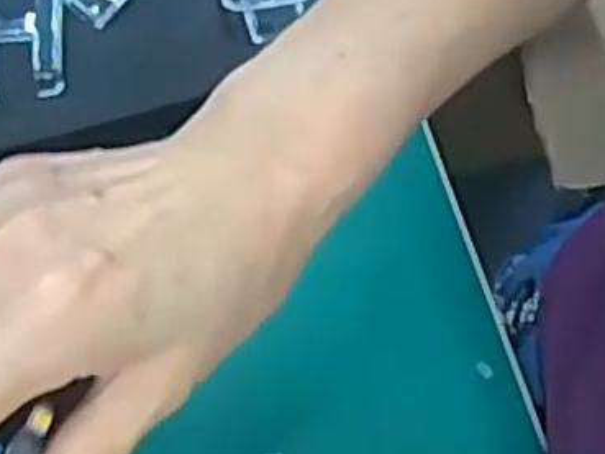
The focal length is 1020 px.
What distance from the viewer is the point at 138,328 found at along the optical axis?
24.1cm

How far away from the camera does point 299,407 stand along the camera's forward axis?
1.410ft

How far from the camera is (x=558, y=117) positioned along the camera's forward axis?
1.755 feet

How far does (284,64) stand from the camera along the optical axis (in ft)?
0.92

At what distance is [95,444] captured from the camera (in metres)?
0.25

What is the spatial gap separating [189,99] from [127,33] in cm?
5.1

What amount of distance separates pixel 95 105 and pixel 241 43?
0.07 meters

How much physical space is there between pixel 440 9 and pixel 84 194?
0.11 metres

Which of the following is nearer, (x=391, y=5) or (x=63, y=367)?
(x=63, y=367)

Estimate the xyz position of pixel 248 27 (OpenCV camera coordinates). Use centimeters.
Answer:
(-2.5, -9.2, 46.6)

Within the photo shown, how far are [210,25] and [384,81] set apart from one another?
0.697ft

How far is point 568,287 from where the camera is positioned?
16.60 inches

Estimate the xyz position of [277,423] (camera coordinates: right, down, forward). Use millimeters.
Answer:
(-11, 80, 426)

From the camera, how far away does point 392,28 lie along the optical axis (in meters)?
0.28

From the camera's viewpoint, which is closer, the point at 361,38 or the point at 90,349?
the point at 90,349

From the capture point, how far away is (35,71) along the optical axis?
1.479ft

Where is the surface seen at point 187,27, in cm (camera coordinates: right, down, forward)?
(-5.3, -9.4, 47.0)

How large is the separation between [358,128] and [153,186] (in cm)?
5.7

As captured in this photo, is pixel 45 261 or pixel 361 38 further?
pixel 361 38

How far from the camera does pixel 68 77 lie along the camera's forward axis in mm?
454
